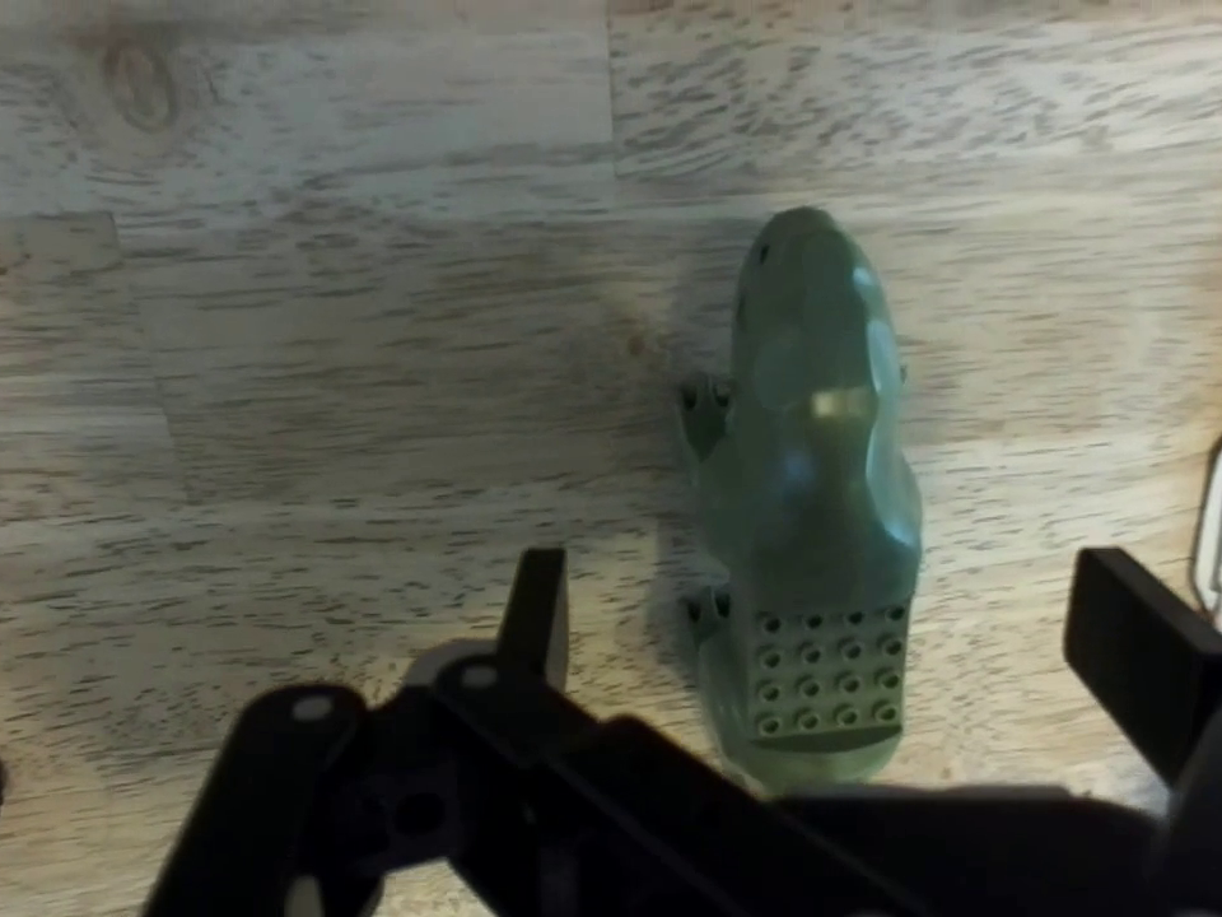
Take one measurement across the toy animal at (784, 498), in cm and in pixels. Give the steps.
Real size ~ 4.2 cm
Edge pixels: (696, 501), (919, 495)
Size in the image = sqrt((919 - 696)**2 + (501 - 495)**2) = 223 px
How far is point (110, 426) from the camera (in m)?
0.199
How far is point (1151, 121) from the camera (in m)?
0.191
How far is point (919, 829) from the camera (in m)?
0.091
